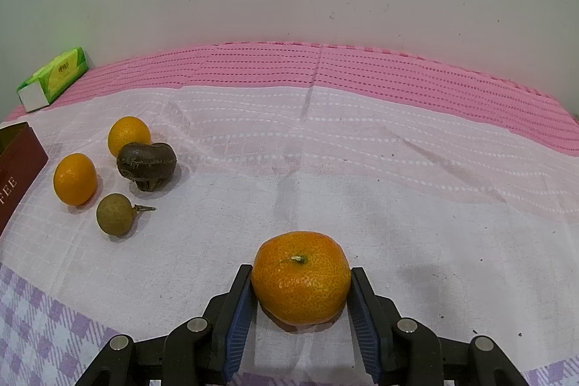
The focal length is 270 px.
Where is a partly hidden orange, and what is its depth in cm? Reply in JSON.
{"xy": [301, 275], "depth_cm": 9.7}
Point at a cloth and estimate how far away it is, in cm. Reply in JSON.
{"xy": [478, 209], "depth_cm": 15.4}
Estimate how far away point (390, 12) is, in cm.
28.9
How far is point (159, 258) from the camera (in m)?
0.130
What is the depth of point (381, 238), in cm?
14.1
